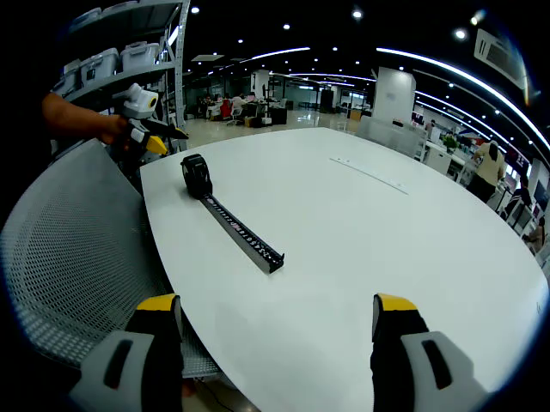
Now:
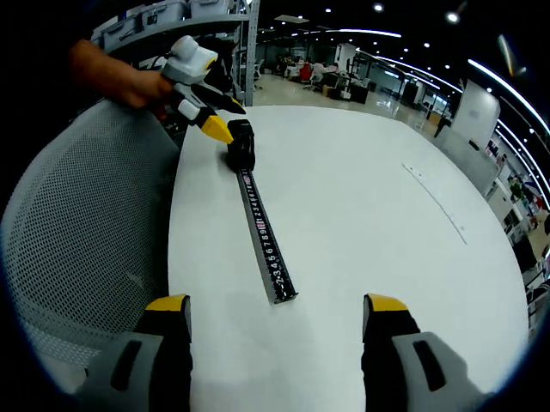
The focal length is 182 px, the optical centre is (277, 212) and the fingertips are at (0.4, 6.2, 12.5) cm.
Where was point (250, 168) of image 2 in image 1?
[210, 192]
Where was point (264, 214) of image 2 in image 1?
[235, 218]
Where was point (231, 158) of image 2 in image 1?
[192, 188]
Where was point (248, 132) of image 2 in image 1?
[202, 163]
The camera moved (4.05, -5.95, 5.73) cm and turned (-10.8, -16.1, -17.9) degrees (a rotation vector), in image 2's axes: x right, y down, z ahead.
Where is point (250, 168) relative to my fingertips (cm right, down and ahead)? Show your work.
Same point in image 1: (210, 192)
Lens distortion: too large to triangulate
Depth ~ 32.1 cm
Right of the camera ~ -5.0 cm
Down from the camera ~ -8.0 cm
Offset = (right, down, depth) - fingertips = (-5.0, -8.0, 32.1) - (0.4, 6.2, 12.5) = (-5.4, -14.2, 19.6) cm
Would closing now pinch that exact spot? no
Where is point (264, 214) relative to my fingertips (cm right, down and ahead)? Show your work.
Same point in image 1: (235, 218)
Lens distortion: small
Corrected for the turn = (235, 218) rotated by (10.8, 16.1, 17.9) degrees = (292, 179)
Disparity in y = 179 - 214 = -35 px
Pixels from centre = 179 - 212 = -33 px
Depth = (focal length * move down - pixels from centre * move ahead) / disparity = (182 * (-5.95) - (-33) * 5.73) / (-35) = (-1082.9 - (-189.09)) / (-35) = -893.81 / (-35) = 25.5 cm
Right of the camera = (x - centre x) * depth / focal length = (264 - 277) * 25.5 / 182 = -1.8 cm
Down from the camera = (y - centre y) * depth / focal length = (214 - 212) * 25.5 / 182 = 0.3 cm
Offset = (right, down, depth) - fingertips = (-1.8, 0.3, 25.5) - (0.4, 6.2, 12.5) = (-2.2, -5.9, 13.0) cm
Would closing now pinch that exact spot? no
